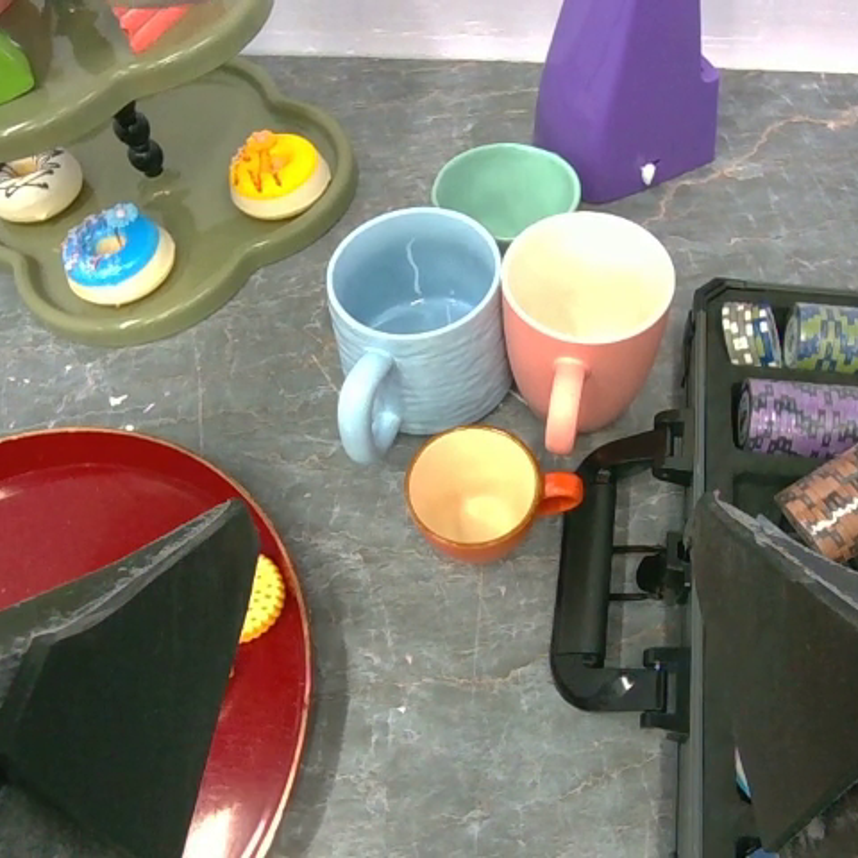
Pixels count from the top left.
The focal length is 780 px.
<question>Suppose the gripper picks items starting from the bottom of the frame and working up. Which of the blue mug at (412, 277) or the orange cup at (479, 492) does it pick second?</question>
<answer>the blue mug</answer>
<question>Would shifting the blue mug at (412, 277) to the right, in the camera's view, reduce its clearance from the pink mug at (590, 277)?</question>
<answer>yes</answer>
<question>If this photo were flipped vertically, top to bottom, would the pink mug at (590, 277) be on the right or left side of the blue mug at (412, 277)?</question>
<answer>right</answer>
